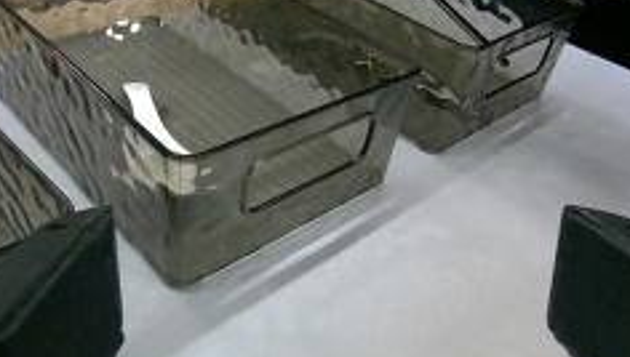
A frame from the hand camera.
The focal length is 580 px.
Let me know the depth of the spot at (150, 97). (in metres) Leave out the unit.

0.357

Estimate depth: the spot at (359, 177). (in metres) Leave out the unit.

0.320

Tell me the distance from the viewpoint to the spot at (407, 115). (in metres) Leave out the unit.

0.385

Which is nearest the camera out of the spot at (316, 86) and the spot at (244, 238)?

spot at (244, 238)

What's the distance to the spot at (543, 334) from the camera position, in metres? Leave out the unit.

0.275

For this image, determine the depth of the spot at (297, 243). (in metres) Leave out the unit.

0.298

What is the distance between the spot at (407, 115) and the spot at (244, 238), measured point to point, in metres? Leave out the unit.

0.164

